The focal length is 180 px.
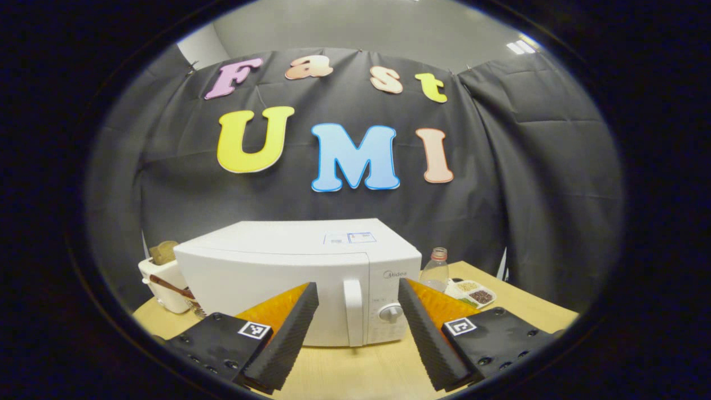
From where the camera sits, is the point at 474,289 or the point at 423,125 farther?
the point at 423,125

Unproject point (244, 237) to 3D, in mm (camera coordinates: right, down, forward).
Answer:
(-228, 87, 314)

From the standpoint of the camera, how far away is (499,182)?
81.3 cm

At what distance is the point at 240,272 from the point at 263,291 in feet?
0.150

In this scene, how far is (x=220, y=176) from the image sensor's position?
59.7 centimetres

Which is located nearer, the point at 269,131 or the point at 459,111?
the point at 269,131

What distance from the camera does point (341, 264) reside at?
0.723 ft

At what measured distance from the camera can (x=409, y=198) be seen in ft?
2.557

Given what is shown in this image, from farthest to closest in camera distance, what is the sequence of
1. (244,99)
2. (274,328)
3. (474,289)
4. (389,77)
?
(389,77) → (244,99) → (474,289) → (274,328)

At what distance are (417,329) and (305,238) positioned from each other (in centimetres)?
29.0

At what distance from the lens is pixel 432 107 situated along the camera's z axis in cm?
79.6

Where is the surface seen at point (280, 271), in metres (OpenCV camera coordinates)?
(-0.100, 0.106, 0.207)

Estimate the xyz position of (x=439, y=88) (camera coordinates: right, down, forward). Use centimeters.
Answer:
(50.7, -77.1, 80.9)

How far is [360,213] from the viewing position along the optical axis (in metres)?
0.743

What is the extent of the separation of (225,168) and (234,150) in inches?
3.84

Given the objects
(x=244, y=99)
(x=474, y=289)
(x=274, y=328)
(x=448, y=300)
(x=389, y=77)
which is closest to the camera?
(x=274, y=328)

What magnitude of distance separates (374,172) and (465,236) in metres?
0.595

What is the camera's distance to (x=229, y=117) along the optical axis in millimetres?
607

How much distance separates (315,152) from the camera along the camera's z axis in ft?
2.297

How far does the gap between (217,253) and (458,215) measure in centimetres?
92.0

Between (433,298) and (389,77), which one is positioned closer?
(433,298)

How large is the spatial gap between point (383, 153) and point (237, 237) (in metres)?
0.646

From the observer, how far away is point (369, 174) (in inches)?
29.03
